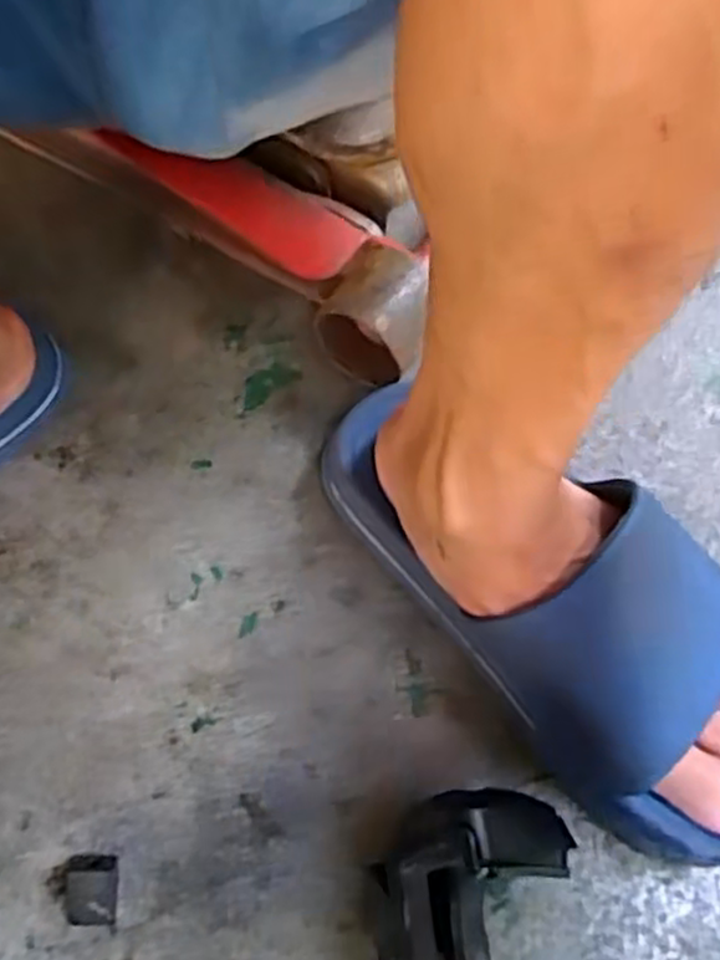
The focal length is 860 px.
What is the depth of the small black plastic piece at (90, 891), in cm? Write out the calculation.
Edge pixels: (90, 854), (90, 926)
Real span ≈ 3.4 cm
Span in the image = 926 − 854 = 72 px
Depth = focal length × real span ÷ span in the image = 860 × 3.4 ÷ 72 = 40.6 cm
